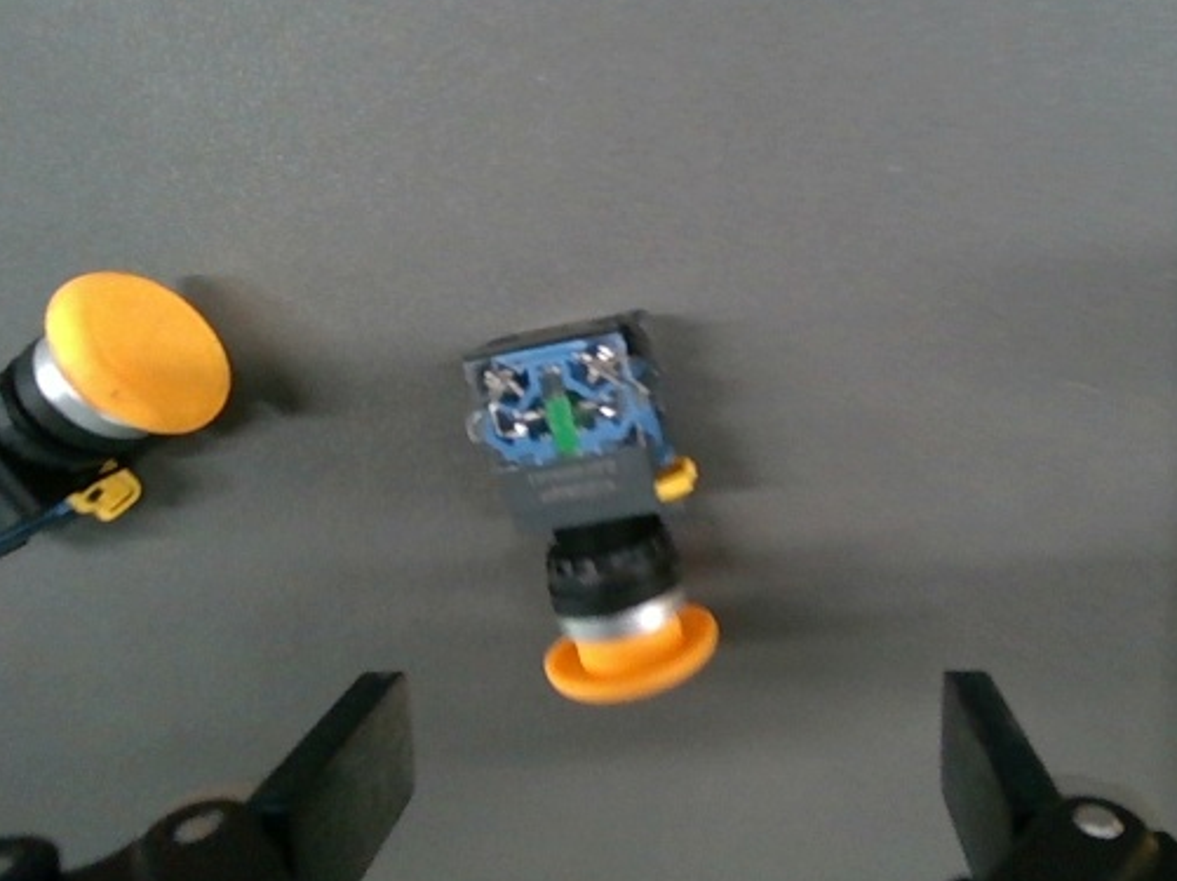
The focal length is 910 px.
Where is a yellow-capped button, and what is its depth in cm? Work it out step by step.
Pixel: (139, 355)
Opposite edges: (88, 402), (187, 303)
Size in pixels = √((187 - 88)² + (402 - 303)²) = 140 px
True size ≈ 3.0 cm
Distance from the camera = focal length · true size / size in pixels = 910 · 3.0 / 140 = 19.5 cm
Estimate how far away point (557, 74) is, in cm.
19.2
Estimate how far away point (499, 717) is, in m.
0.233
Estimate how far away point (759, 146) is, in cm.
19.4
